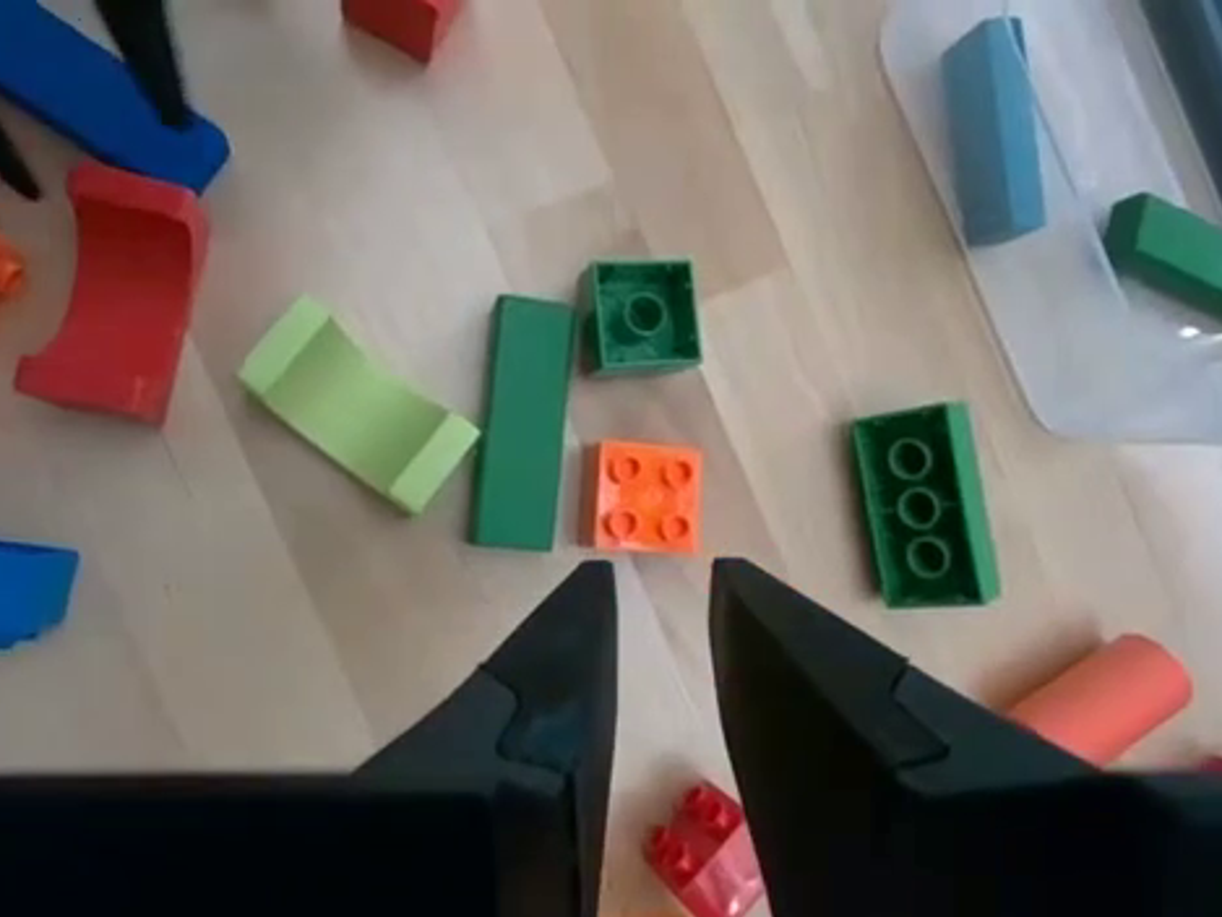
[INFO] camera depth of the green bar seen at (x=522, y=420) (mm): 250
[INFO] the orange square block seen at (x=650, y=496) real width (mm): 35
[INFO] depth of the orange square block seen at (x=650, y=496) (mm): 252
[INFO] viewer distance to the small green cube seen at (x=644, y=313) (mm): 261
